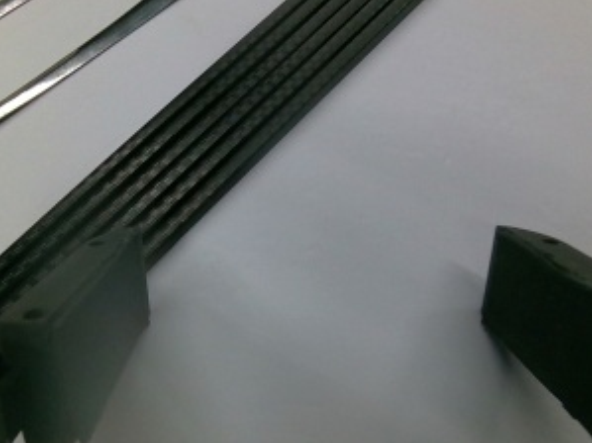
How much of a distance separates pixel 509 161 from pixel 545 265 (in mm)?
60

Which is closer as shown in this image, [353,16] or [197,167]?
[197,167]

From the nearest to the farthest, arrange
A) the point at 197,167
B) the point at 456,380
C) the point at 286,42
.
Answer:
the point at 456,380 → the point at 197,167 → the point at 286,42

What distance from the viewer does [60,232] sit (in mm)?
109

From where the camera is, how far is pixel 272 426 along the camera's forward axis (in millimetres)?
91

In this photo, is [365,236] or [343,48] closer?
[365,236]

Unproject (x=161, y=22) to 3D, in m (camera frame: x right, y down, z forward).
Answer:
(-0.048, -0.071, 0.151)

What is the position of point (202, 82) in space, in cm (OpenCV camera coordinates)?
(-2.9, -4.4, 13.4)

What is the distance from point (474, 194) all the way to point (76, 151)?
0.376 feet

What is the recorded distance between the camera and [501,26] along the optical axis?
0.509 ft

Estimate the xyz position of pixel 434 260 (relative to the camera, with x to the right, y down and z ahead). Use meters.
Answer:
(0.035, 0.010, 0.111)

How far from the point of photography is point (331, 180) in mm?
121

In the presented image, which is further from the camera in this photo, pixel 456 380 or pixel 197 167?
pixel 197 167

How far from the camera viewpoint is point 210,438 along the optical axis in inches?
3.53

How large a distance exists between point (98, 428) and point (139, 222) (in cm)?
4.9

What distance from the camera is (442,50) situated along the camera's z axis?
5.84 inches

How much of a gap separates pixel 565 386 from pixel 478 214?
0.177ft

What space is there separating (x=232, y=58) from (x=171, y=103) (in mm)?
26

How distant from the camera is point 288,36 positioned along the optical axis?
0.145 metres

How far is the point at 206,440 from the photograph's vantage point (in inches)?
3.51

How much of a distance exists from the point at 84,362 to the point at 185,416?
36 millimetres

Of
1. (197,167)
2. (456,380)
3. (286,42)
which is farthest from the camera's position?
(286,42)

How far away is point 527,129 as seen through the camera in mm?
133
